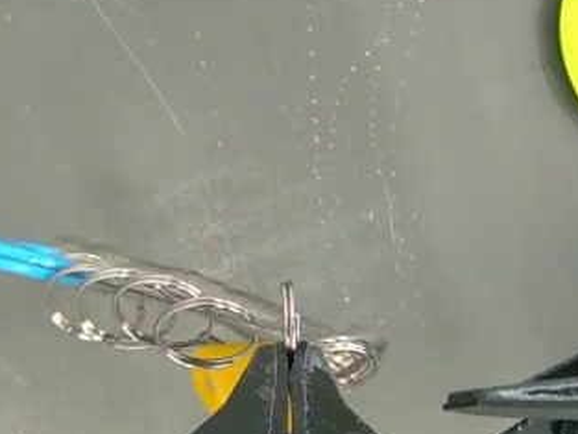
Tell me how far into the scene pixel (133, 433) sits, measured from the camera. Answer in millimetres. Its depth is about 390 mm.
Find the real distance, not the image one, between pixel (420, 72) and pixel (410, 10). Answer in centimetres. About 4.3 cm, straight-line.
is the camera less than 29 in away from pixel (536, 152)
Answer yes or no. Yes
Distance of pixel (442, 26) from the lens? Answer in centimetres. It's 50.7 cm away.
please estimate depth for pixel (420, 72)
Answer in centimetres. 49.5 cm.
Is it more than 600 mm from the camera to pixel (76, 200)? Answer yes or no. No
